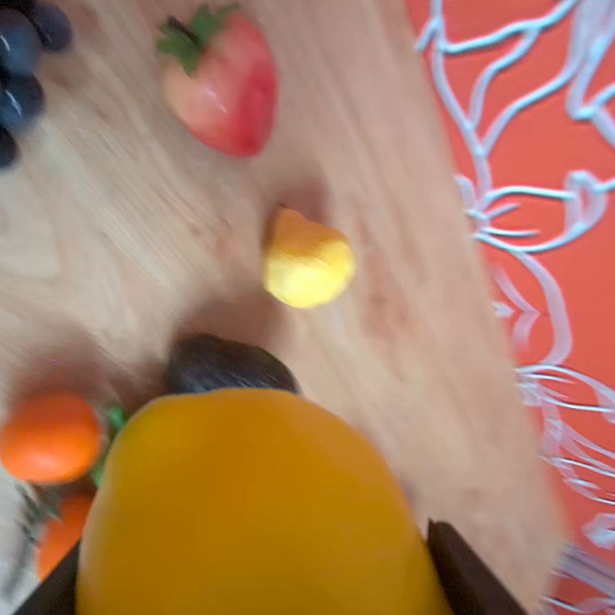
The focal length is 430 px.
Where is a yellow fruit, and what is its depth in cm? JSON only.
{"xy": [259, 582], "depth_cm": 6.2}
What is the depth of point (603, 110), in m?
0.310
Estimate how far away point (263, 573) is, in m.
0.063
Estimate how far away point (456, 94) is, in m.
0.369
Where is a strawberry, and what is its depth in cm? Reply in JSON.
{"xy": [221, 80], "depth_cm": 20.7}
